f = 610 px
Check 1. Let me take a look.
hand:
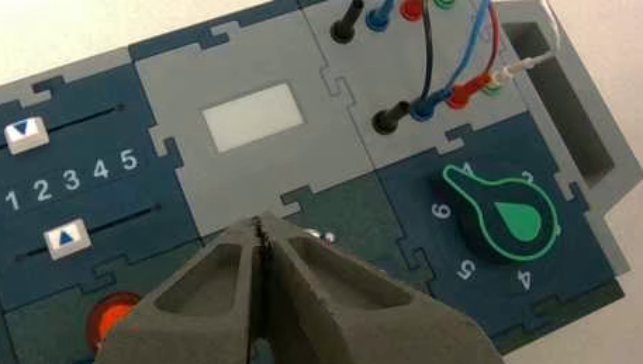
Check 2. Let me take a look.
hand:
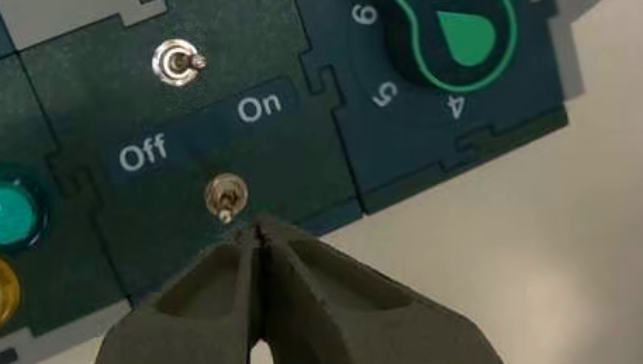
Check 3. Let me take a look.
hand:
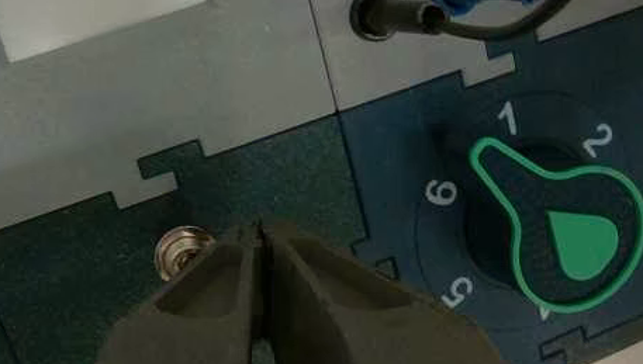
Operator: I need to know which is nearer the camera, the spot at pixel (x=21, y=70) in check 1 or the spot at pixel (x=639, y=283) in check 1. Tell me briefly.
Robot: Looks like the spot at pixel (x=21, y=70) in check 1.
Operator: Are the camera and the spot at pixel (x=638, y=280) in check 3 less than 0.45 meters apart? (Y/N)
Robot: Y
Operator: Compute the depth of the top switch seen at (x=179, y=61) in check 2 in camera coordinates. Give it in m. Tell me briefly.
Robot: About 0.212 meters.
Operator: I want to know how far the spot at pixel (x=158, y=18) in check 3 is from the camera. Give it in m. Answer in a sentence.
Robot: Its depth is about 0.140 meters.
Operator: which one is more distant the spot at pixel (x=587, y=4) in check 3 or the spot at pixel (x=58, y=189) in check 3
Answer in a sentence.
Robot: It would be the spot at pixel (x=587, y=4) in check 3.
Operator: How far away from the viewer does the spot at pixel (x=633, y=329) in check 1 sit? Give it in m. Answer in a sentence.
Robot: Its depth is about 0.446 meters.
